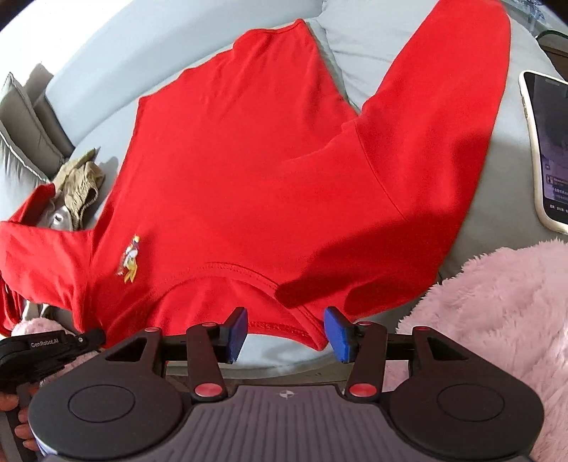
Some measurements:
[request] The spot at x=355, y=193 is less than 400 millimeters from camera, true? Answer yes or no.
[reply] Yes
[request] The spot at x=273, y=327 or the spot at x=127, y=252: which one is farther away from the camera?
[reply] The spot at x=127, y=252
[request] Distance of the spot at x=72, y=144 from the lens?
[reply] 631 millimeters
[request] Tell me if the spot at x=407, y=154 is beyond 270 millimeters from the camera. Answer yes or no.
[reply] No
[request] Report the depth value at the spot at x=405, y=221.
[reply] 181 millimeters
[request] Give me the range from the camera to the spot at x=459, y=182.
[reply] 169 millimeters
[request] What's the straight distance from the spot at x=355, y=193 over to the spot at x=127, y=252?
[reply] 245 millimeters
